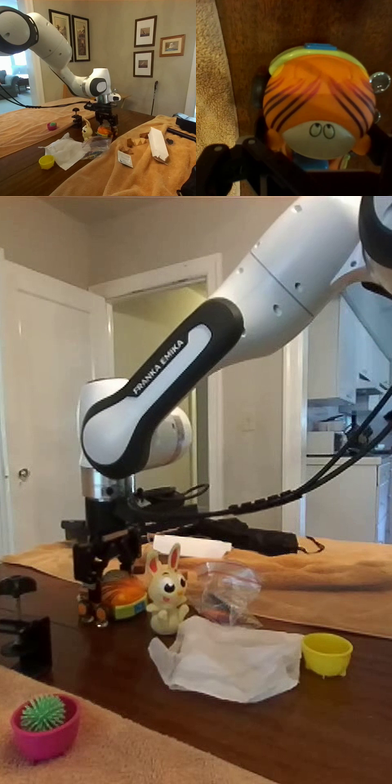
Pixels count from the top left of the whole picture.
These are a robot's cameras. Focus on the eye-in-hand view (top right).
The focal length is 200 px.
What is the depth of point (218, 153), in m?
0.11
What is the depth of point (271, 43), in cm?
16.7
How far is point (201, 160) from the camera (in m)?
0.10
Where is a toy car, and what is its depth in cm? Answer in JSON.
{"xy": [320, 100], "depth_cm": 11.9}
